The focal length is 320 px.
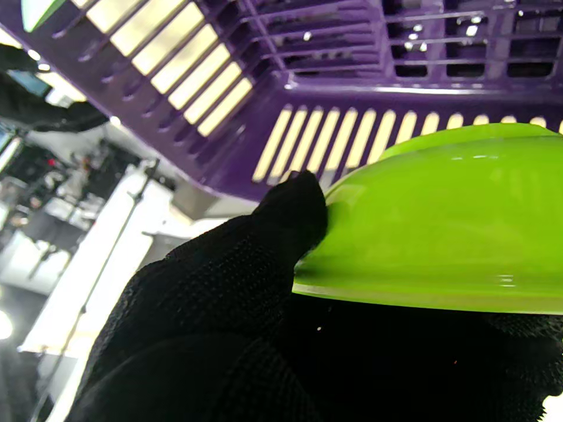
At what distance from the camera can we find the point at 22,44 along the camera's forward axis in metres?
0.23

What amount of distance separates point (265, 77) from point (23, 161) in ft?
13.23

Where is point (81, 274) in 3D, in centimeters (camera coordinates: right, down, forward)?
(-149.6, 48.1, 252.3)

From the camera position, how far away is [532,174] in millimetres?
75

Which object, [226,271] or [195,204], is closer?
[226,271]

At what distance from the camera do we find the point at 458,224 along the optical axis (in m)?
0.08

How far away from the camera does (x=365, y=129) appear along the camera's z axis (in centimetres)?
31.7

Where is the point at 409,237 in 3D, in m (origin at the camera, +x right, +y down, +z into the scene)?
(0.034, 0.007, 0.083)

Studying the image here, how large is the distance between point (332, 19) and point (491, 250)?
0.887ft

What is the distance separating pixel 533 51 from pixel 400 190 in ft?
0.74

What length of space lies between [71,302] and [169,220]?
2.06 m

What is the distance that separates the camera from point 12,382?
11.847 feet

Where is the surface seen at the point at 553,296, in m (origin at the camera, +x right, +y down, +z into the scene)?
(0.060, 0.019, 0.066)

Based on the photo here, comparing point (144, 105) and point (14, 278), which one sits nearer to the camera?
point (144, 105)

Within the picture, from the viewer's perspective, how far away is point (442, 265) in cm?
7.7

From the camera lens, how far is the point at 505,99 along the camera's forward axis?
25.6 cm

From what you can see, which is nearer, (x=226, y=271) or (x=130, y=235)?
(x=226, y=271)

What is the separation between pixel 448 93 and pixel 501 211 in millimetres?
252

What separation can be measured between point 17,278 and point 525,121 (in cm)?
425.1

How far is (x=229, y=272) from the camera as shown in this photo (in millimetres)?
71

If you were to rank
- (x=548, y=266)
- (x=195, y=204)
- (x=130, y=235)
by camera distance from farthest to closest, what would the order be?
(x=130, y=235) > (x=195, y=204) > (x=548, y=266)

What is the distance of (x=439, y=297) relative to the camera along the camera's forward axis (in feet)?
0.25

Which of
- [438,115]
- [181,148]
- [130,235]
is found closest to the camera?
[438,115]
